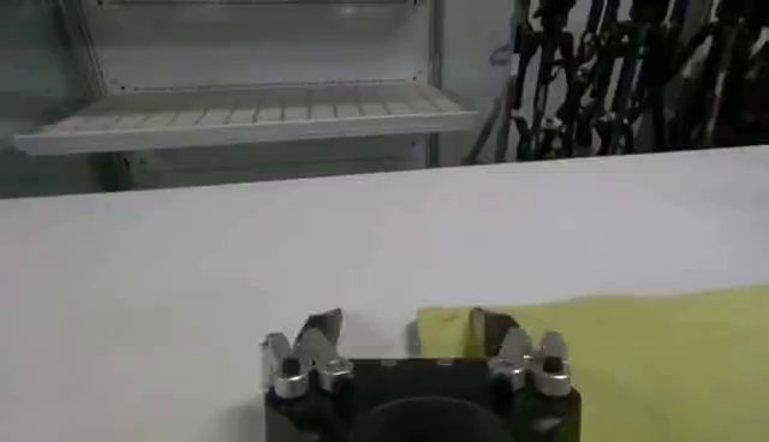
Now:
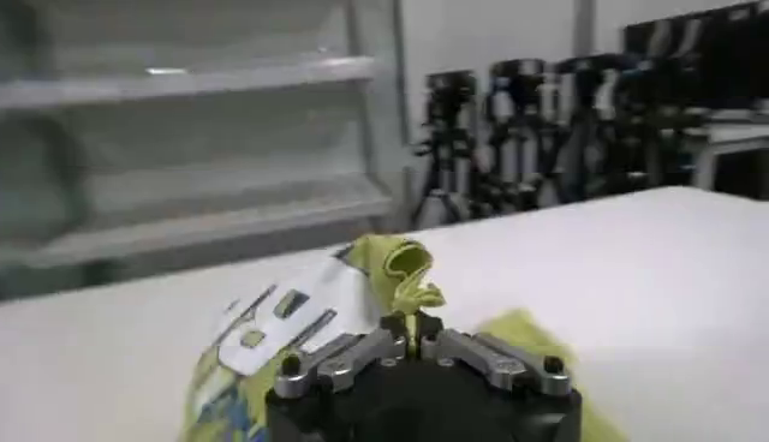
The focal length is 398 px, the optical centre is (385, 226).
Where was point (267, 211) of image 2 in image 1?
[316, 113]
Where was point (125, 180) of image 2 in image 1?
[139, 56]
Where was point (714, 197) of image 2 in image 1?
out of view
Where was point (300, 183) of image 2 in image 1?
[351, 83]
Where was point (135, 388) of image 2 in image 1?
[169, 415]
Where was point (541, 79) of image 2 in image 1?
out of view
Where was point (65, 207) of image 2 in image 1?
[68, 82]
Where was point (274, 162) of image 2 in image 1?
[321, 53]
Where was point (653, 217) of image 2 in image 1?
out of view
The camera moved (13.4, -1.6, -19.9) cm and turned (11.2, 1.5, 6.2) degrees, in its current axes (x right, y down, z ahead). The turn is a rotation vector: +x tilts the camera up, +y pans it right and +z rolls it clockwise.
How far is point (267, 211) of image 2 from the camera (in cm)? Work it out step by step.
Same point in image 1: (316, 113)
Lens distortion: small
With the camera's turn undone = (316, 113) rotated by (-11.2, -1.5, -6.2) degrees = (300, 201)
Shift in x = 300 - 267 = 33 px
Pixels from centre = 300 - 385 = -85 px
Depth = (focal length * move right - pixels from centre * move ahead) / shift = (398 * 13.4 - (-85) * (-19.9)) / 33 = (5333.2 - 1691.5) / 33 = 3641.7 / 33 = 110.4 cm
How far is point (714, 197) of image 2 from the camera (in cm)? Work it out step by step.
Same point in image 1: out of view, so can't triangulate
Depth by eye ≈ 70.9 cm
